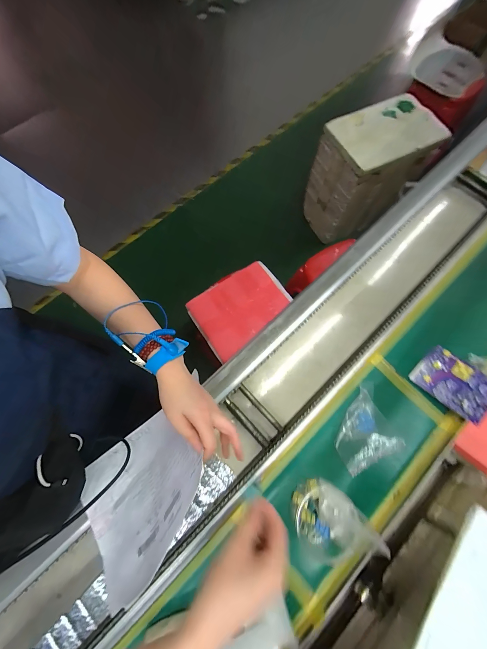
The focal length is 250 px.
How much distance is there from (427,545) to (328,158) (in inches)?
51.86

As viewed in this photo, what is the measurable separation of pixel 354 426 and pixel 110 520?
0.447 m

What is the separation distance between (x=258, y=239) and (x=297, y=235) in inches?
15.88

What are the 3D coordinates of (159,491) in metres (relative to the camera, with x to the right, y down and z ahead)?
(-0.128, 0.256, 0.386)

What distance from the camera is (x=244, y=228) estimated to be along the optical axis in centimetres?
202.4

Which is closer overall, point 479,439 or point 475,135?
point 479,439

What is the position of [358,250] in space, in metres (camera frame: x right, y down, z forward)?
(0.264, -0.169, 0.576)

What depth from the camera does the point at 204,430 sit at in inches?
12.38

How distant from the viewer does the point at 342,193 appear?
1.150 meters

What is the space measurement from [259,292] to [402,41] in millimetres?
2321

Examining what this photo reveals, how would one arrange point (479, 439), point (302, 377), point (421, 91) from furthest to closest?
point (421, 91) → point (302, 377) → point (479, 439)

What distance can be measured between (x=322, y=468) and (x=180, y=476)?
0.249m

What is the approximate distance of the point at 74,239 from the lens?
12.40 inches

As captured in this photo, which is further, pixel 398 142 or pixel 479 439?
pixel 398 142

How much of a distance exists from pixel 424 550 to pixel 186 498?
0.494 meters

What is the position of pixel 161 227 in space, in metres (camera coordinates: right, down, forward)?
(-0.683, -0.803, 2.089)

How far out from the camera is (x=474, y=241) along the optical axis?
22.98 inches

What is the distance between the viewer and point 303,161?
144.9cm

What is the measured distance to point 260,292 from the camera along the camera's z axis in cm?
84.1

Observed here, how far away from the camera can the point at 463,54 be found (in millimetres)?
1127

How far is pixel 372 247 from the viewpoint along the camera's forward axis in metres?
0.574

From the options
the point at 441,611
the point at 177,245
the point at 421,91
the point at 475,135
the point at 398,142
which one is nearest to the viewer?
the point at 441,611

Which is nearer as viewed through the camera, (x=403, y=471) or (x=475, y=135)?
(x=403, y=471)
